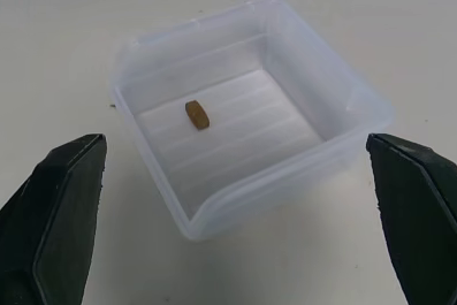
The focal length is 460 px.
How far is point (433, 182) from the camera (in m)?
0.093
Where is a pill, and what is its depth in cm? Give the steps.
Pixel: (198, 114)
Endpoints: (188, 101), (204, 128)
Span in the image = sqrt((204 - 188)^2 + (128 - 101)^2) = 31 px
Real span: about 1.6 cm
Depth = focal length * real span / span in the image = 460 * 1.6 / 31 = 23.7 cm
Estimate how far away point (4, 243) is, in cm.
7.9
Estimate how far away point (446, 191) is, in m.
0.090
